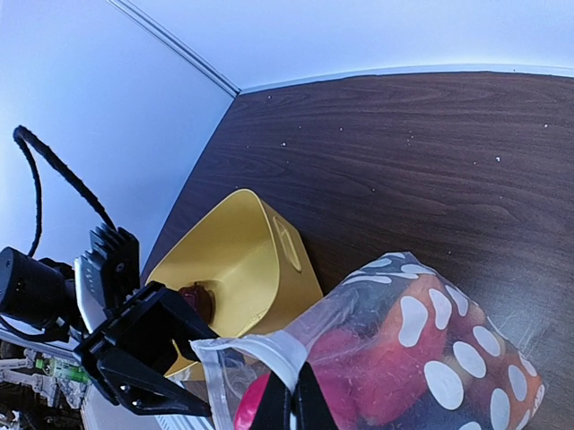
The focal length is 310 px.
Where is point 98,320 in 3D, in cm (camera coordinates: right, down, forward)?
(-14.6, 8.1, 18.8)

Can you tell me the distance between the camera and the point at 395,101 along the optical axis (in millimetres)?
467

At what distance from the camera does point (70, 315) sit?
0.206m

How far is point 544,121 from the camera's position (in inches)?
11.20

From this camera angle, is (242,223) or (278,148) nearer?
(242,223)

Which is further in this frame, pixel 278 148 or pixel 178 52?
pixel 178 52

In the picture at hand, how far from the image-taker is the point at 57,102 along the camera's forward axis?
2.015ft

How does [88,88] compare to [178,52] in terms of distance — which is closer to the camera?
[88,88]

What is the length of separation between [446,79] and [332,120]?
0.735 ft

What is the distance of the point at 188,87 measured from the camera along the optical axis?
86.5cm

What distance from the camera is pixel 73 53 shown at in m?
0.605

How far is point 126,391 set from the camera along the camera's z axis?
0.173m

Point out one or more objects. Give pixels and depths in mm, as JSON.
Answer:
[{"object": "unsealed zipper", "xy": [256, 345], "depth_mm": 89}]

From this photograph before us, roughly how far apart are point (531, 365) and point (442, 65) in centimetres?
45.9

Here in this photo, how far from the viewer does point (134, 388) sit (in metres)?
0.176

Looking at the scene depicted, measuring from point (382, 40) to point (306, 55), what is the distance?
19.9cm

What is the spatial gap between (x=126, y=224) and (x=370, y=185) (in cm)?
72.9

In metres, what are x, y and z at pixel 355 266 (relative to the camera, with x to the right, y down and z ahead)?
(0.085, 0.070, 0.393)
